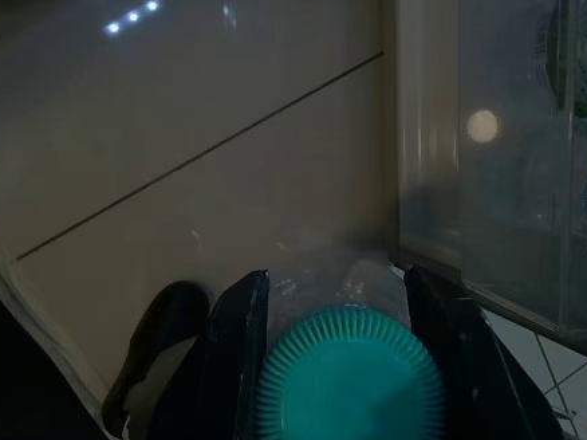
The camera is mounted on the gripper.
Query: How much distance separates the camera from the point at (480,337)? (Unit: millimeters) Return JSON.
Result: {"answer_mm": 83}
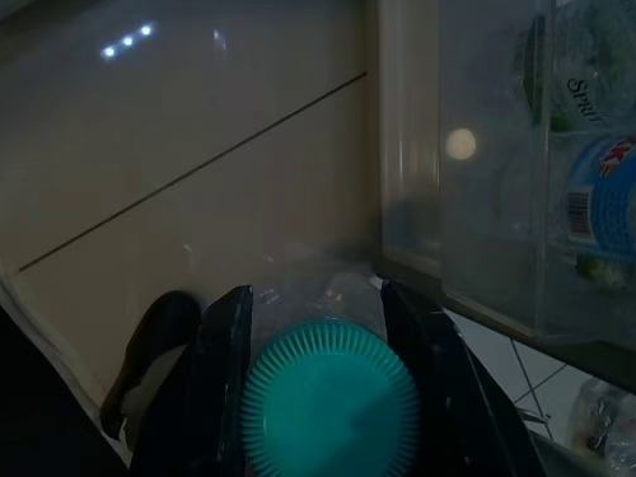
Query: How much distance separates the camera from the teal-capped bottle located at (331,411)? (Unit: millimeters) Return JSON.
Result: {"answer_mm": 79}
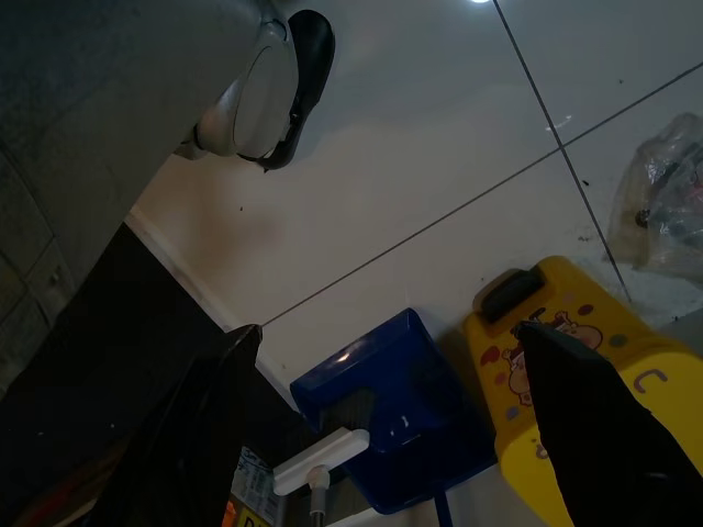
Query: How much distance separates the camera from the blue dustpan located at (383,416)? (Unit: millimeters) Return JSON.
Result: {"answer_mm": 788}
